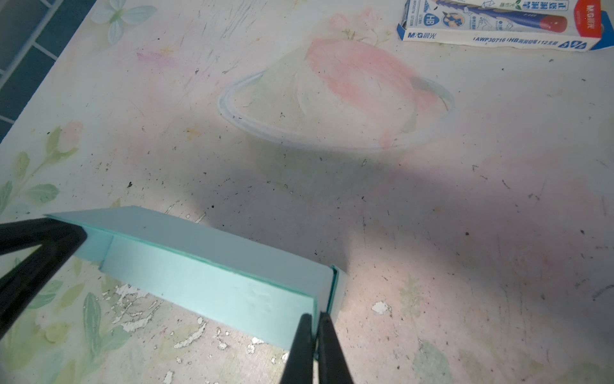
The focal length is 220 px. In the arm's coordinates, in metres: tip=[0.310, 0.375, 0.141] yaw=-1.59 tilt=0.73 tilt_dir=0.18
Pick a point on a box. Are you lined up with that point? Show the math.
Box: at (566, 28)
Where the gripper would land, going straight down: (332, 287)
Error right in the picture ≈ 0.241 m
Error up in the picture ≈ 0.235 m
Picture right, in the arm's axes = (cos(yaw), sin(yaw)) = (cos(-1.59), sin(-1.59)) = (-0.019, -1.000)
Picture up, in the arm's axes = (-sin(yaw), cos(yaw)) = (1.000, -0.019)
Move = error right * picture right + error up * picture up = 0.241 * (-0.019, -1.000) + 0.235 * (1.000, -0.019) = (0.230, -0.245) m
Goal = tip + move = (0.310, 0.375) + (0.230, -0.245) = (0.540, 0.130) m
Length of the move = sqrt(0.230^2 + (-0.245)^2) = 0.336 m
Lined up (within 0.02 m)? 0.336 >= 0.02, so no
